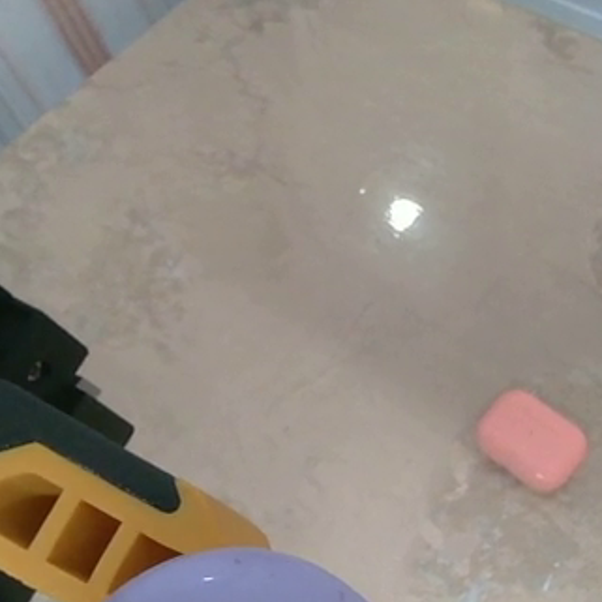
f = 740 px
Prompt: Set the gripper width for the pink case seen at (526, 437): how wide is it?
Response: Roughly 5.8 centimeters

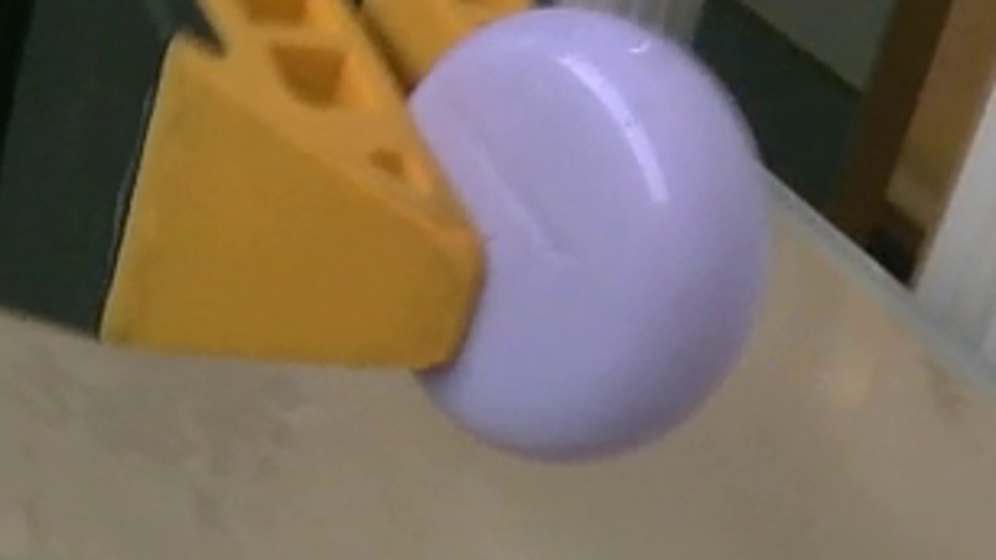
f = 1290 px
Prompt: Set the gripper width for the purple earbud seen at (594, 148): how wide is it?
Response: Roughly 3.0 centimeters

